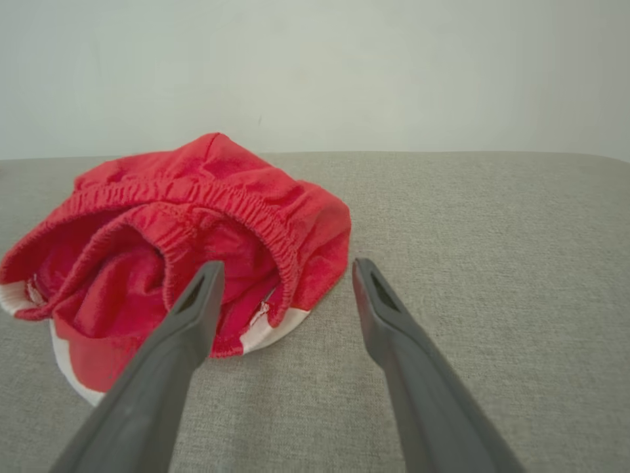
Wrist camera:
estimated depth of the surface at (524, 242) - 24 cm
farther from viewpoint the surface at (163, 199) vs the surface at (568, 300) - the surface at (568, 300)
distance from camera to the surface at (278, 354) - 17 cm
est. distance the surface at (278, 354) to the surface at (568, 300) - 17 cm
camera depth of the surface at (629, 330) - 18 cm
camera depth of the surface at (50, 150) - 63 cm
